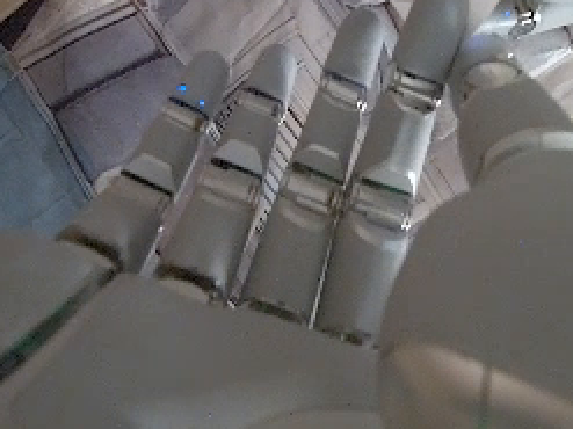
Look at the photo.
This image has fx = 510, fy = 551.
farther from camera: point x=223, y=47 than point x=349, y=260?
yes

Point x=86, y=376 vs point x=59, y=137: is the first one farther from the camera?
no

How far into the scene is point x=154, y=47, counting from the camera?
~63.3 centimetres

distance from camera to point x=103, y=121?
~65.5 centimetres

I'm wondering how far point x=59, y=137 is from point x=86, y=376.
~66.8 centimetres

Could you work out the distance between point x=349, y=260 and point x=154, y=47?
~57.9 centimetres

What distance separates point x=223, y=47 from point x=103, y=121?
~17.4 centimetres

